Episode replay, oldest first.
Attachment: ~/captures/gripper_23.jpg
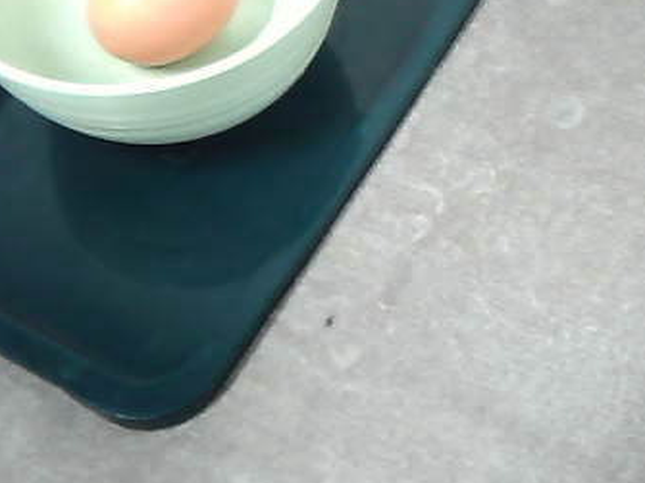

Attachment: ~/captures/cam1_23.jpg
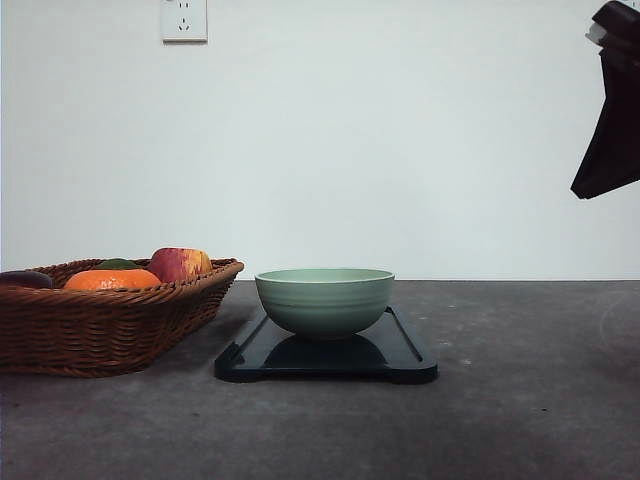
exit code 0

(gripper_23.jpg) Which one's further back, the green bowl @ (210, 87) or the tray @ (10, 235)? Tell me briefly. the tray
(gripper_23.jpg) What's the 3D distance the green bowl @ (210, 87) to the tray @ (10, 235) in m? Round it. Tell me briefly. ~0.10 m
